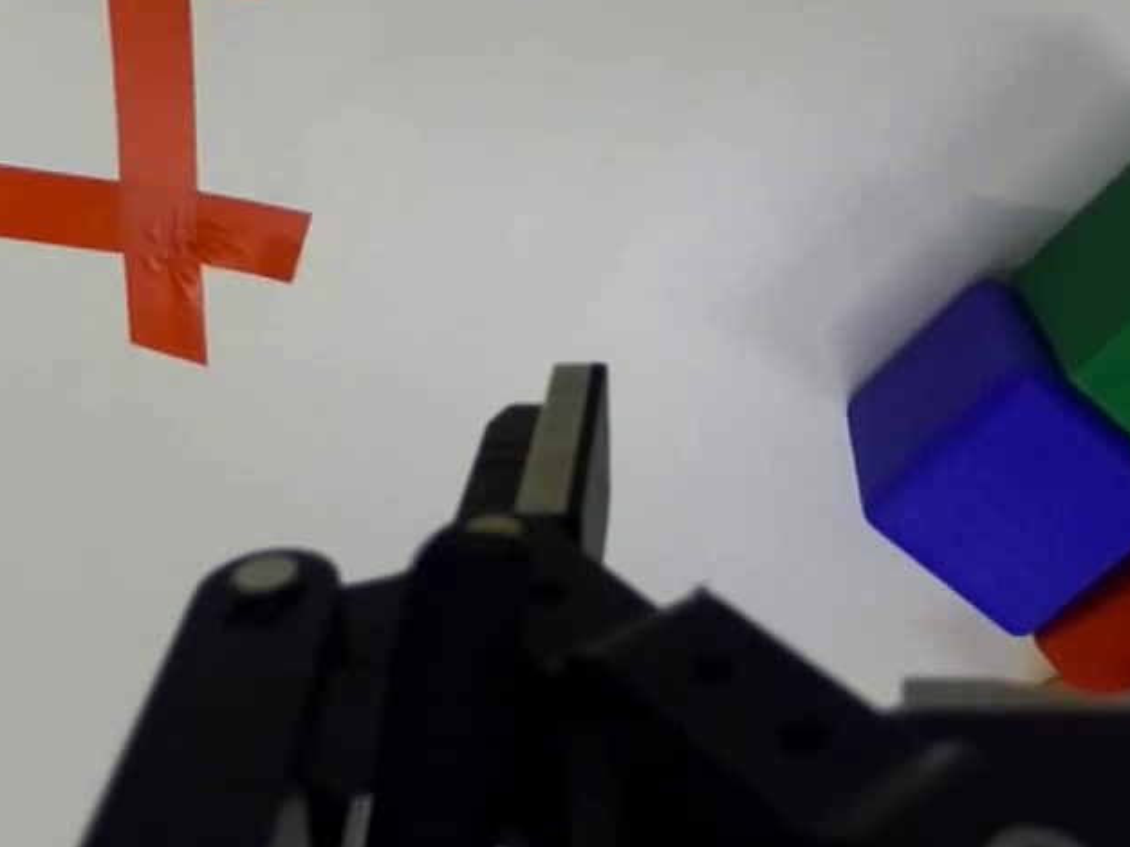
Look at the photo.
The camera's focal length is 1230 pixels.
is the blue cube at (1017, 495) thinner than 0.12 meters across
yes
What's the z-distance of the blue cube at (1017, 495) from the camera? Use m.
about 0.252 meters
